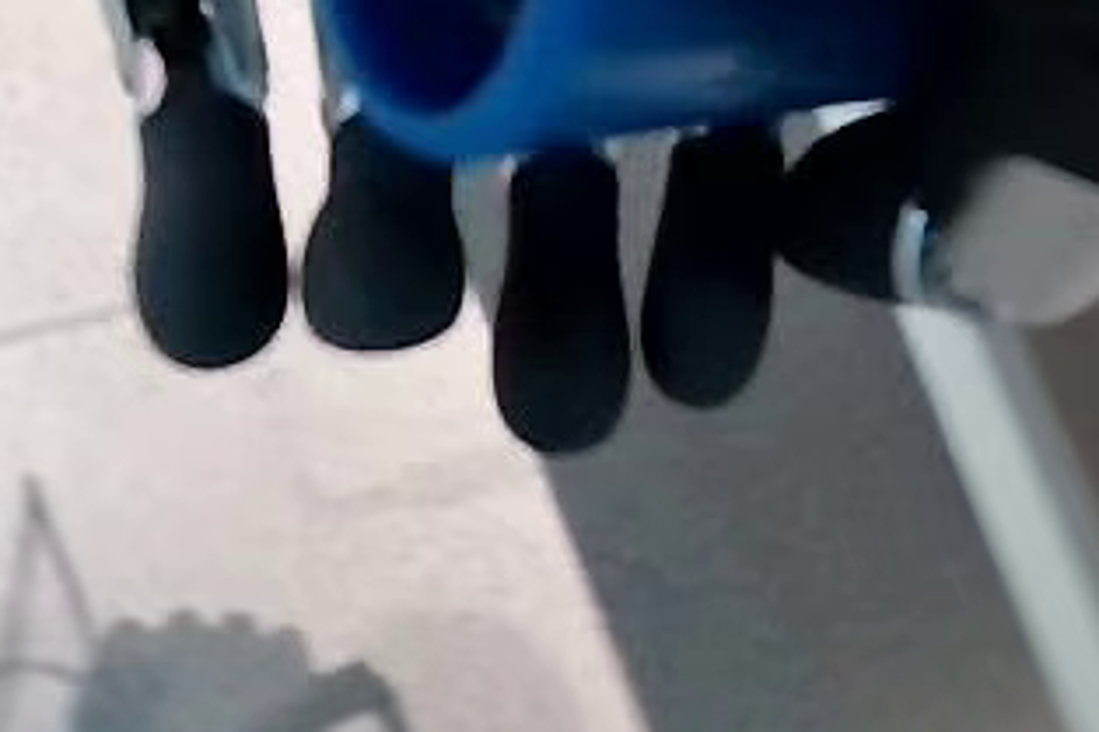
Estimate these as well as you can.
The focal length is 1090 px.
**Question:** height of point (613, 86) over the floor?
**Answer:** ~40.2 centimetres.

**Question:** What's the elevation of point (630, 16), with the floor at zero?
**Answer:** ~40.6 centimetres.

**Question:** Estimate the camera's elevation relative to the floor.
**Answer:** ~45.9 centimetres.

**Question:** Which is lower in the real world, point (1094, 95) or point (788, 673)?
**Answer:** Point (788, 673).

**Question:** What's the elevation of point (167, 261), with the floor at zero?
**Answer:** ~34.8 centimetres.

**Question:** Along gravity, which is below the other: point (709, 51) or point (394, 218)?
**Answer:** Point (394, 218).

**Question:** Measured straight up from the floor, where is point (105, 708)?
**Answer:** ~0.0 centimetres.

